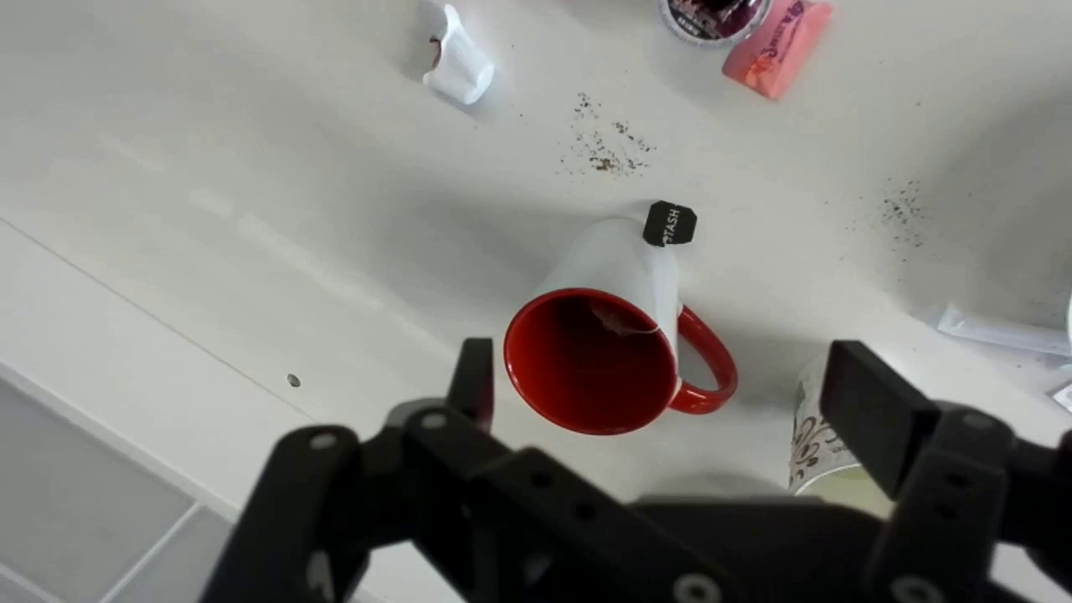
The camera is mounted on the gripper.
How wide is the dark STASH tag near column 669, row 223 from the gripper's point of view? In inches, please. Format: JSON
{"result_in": 1.2}
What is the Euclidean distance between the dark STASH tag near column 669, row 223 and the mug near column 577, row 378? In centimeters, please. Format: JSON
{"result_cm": 10.7}
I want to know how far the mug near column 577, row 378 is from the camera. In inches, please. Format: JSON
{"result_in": 13.6}
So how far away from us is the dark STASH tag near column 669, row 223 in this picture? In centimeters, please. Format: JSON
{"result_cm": 36.5}
